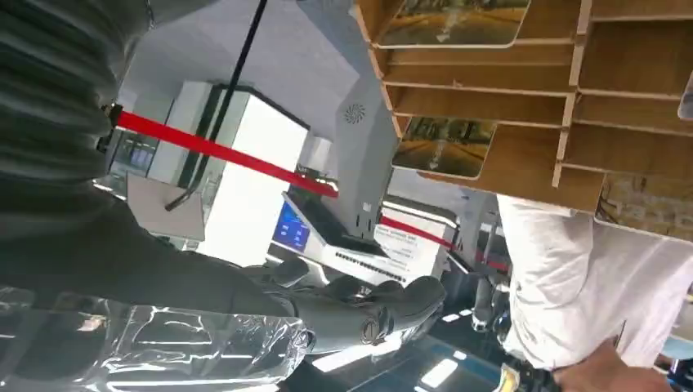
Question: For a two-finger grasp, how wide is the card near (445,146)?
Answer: 4.4 cm.

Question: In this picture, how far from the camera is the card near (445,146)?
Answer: 18.1 cm.

